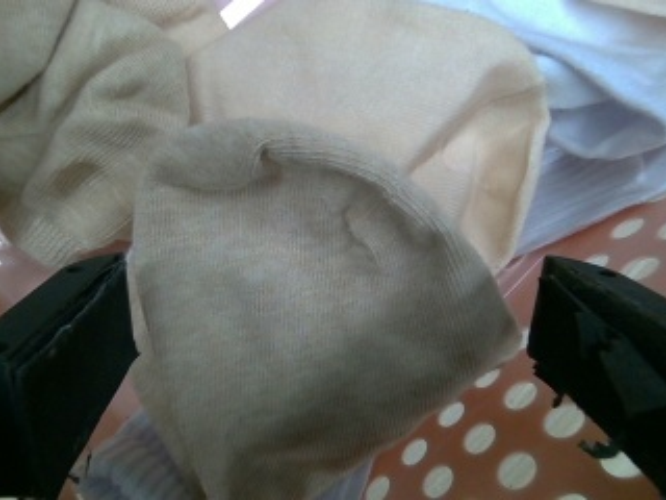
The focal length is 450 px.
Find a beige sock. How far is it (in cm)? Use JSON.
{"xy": [400, 73], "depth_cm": 11.2}
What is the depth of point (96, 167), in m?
0.125
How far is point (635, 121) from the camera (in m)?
0.114
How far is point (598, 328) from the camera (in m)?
0.075
